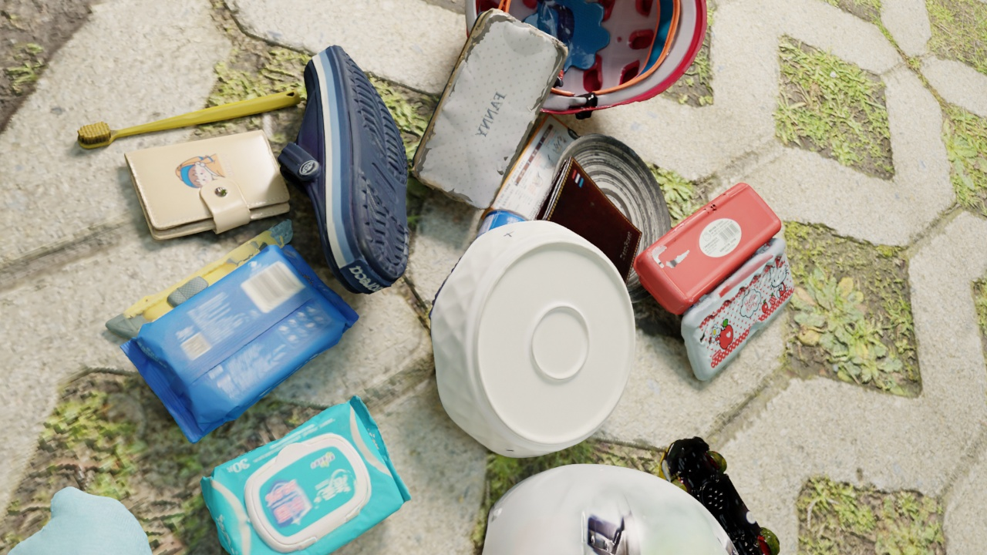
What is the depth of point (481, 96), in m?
0.622
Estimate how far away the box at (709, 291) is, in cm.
75.8
